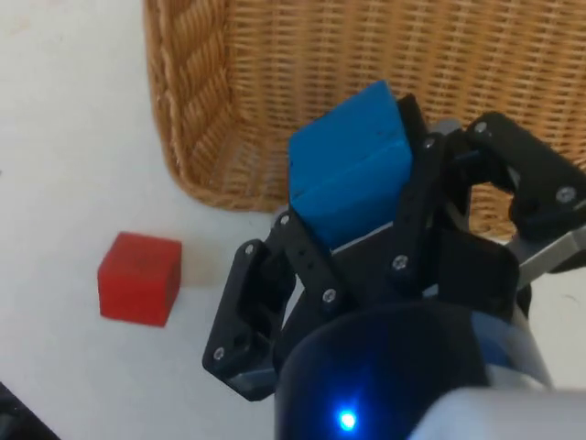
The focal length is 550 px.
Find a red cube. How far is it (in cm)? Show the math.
Location: (139, 272)
Opposite edges: (131, 321), (146, 236)
Apparent size = √((146 - 131)² + (321 - 236)²) = 86 px
Actual size ≈ 6.6 cm
Distance = focal length × actual size / apparent size = 550 × 6.6 / 86 = 42.2 cm
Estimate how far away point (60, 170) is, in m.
0.418
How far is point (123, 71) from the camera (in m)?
0.368
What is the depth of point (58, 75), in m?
0.375
